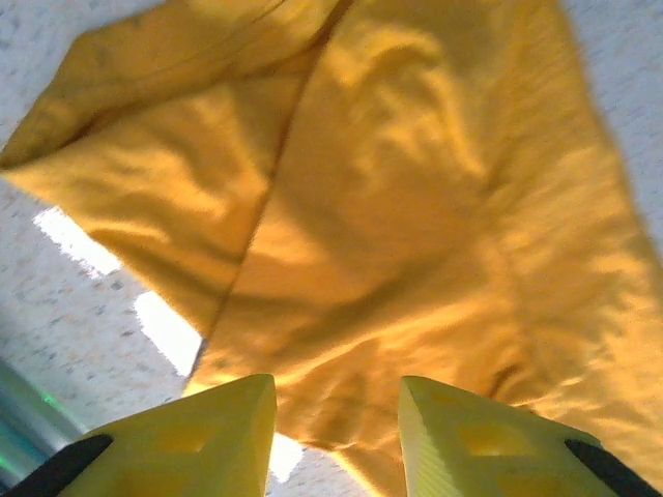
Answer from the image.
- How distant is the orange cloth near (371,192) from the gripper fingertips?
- 0.107m
